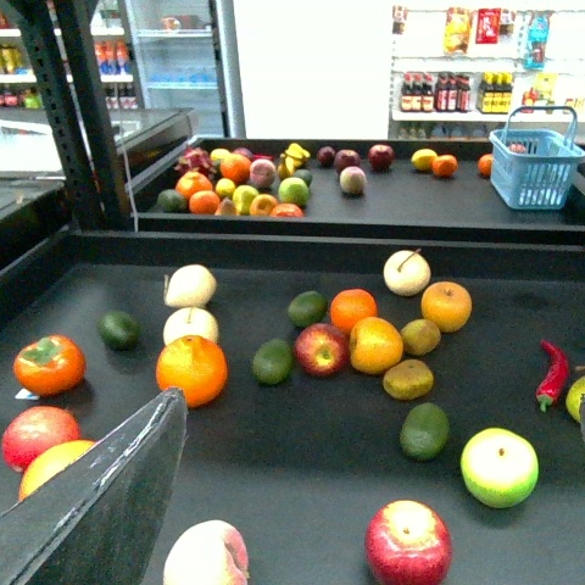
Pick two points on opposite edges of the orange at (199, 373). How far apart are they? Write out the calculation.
Physical span ≈ 9.7 cm
Endpoints: (162, 350), (222, 387)
Span in the image = sqrt((222 - 162)^2 + (387 - 350)^2) = 70 px
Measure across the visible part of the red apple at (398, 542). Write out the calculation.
Physical span ≈ 8.0 cm
Endpoints: (366, 542), (450, 542)
Span in the image = 450 - 366 = 84 px
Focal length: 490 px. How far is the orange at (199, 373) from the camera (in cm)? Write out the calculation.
Depth = focal length * physical span / span in the image = 490 * 9.7 / 70 = 67.9 cm
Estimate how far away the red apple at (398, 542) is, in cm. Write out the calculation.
Depth = focal length * physical span / span in the image = 490 * 8.0 / 84 = 46.7 cm
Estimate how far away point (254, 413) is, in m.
0.678
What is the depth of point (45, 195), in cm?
101.2
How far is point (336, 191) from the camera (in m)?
1.531
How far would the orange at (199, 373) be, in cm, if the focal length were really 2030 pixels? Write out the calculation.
Depth = focal length * physical span / span in the image = 2030 * 9.7 / 70 = 281.3 cm
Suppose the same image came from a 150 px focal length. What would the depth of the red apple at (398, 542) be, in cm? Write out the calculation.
Depth = focal length * physical span / span in the image = 150 * 8.0 / 84 = 14.3 cm
